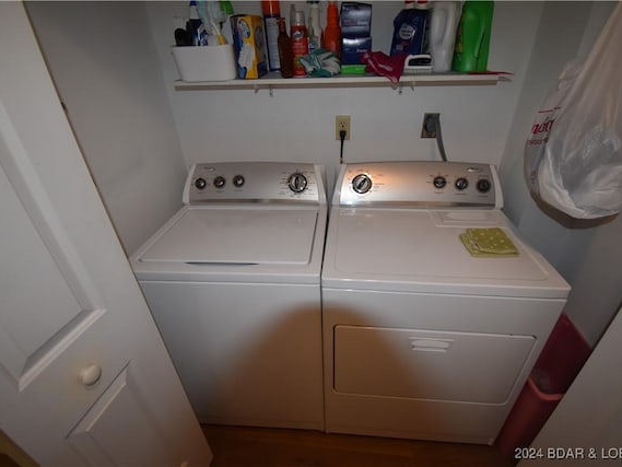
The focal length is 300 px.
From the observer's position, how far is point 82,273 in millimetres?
644

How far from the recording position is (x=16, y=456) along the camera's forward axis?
58 cm

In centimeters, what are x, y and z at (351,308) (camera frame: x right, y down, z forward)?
(13, 25, 97)

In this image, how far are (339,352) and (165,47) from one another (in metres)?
1.48

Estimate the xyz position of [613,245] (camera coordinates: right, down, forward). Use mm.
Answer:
(1115, 44, 1060)

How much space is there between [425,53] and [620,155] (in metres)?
0.73

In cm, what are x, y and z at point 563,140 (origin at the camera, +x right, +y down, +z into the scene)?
(77, -28, 89)

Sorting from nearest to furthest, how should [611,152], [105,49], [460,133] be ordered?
1. [611,152]
2. [105,49]
3. [460,133]

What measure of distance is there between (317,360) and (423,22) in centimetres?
132

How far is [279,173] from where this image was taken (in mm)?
1366

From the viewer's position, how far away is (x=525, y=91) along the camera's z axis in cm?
124

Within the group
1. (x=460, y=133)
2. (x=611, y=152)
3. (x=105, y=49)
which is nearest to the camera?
(x=611, y=152)

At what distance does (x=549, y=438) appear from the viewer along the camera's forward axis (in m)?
0.98

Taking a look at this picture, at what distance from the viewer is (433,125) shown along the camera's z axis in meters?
1.39

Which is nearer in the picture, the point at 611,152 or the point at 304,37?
the point at 611,152

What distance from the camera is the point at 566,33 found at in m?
0.99

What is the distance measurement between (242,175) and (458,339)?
1.09 m

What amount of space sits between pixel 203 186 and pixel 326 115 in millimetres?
668

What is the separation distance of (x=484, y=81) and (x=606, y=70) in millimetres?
497

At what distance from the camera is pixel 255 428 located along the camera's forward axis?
1498mm

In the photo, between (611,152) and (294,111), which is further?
(294,111)

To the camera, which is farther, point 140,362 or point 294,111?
point 294,111

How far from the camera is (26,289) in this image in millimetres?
552
